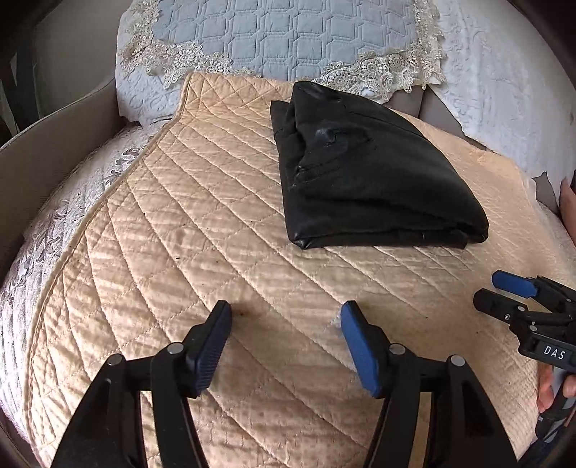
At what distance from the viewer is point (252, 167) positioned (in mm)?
212

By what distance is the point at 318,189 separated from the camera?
13.8 centimetres

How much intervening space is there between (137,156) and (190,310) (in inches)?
10.08

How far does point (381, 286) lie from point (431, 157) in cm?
14.7

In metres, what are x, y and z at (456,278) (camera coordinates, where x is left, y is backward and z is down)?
(-0.142, -0.141, 0.026)

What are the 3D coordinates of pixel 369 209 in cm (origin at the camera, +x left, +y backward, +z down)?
(-5.9, -14.5, -2.6)

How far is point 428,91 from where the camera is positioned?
13.91 inches

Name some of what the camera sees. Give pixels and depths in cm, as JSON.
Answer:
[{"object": "peach quilted cover", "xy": [151, 252], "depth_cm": 13.0}]

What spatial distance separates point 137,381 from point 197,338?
3.2cm

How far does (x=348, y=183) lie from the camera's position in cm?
13.4

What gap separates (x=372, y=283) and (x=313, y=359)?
62 millimetres

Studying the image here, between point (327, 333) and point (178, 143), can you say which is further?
point (178, 143)

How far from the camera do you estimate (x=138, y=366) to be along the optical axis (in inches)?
2.50

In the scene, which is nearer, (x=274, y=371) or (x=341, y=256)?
(x=274, y=371)

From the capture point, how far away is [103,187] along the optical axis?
18.9 centimetres

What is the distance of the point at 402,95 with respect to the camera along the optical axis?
0.34 meters

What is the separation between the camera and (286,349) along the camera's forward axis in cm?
10.2

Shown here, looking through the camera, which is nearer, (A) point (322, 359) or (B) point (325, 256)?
(A) point (322, 359)
